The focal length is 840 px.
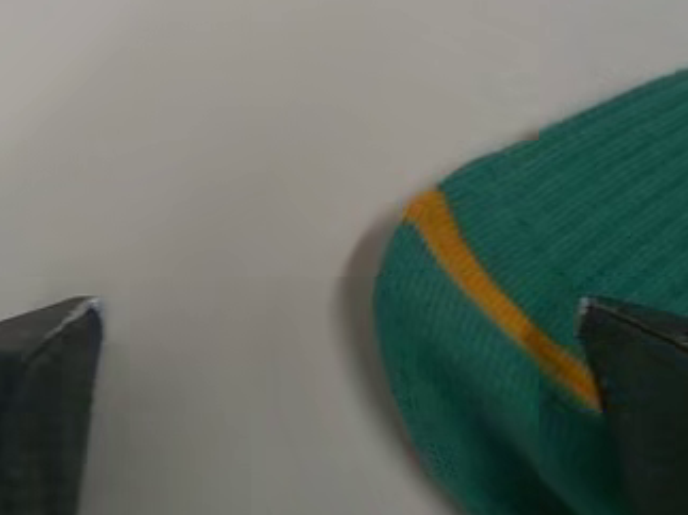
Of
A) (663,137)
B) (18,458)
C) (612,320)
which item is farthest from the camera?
(663,137)

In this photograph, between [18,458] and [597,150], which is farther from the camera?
[597,150]

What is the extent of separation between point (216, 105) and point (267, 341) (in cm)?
3.6

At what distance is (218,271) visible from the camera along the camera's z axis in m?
0.11

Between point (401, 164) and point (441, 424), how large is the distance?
0.131ft

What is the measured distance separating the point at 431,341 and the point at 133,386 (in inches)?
1.43

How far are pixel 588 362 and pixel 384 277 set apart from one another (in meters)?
0.03

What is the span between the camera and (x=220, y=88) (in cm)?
12.0

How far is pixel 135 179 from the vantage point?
11.0 centimetres

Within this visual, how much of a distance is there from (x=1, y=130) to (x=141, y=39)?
0.03m

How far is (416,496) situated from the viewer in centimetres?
10.4

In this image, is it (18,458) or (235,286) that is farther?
(235,286)

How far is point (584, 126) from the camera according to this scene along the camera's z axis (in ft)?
0.42

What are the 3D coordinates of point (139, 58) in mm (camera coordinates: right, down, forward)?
(-30, -29, 119)

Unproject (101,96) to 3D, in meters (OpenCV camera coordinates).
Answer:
(-0.034, -0.022, 0.114)

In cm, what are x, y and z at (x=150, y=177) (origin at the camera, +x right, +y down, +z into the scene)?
(-2.6, -1.1, 11.1)

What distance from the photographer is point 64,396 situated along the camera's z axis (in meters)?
0.08

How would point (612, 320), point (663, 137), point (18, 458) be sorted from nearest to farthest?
point (18, 458)
point (612, 320)
point (663, 137)

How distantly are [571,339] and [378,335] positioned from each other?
0.02 m

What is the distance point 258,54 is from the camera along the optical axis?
0.12 metres

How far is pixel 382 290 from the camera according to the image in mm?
107

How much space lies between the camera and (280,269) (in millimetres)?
111
